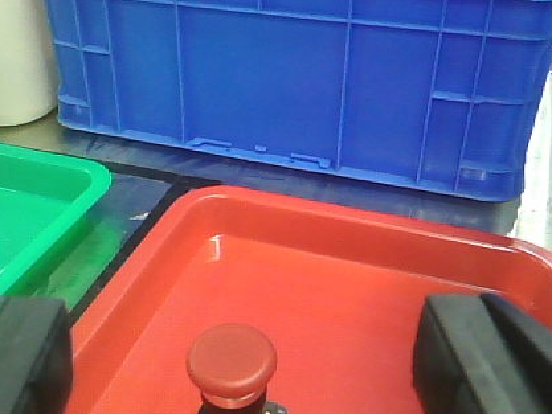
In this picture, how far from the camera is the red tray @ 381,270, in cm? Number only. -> 44.1
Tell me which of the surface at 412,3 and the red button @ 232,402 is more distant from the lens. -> surface at 412,3
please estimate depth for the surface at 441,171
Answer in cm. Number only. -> 51.3
